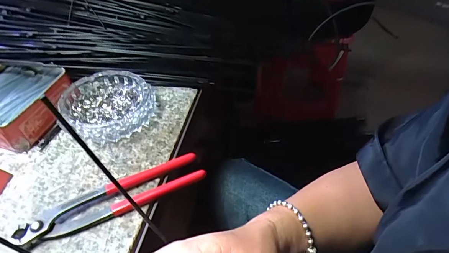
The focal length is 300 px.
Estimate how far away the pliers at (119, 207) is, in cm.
32.5
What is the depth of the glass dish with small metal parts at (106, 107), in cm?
40.2
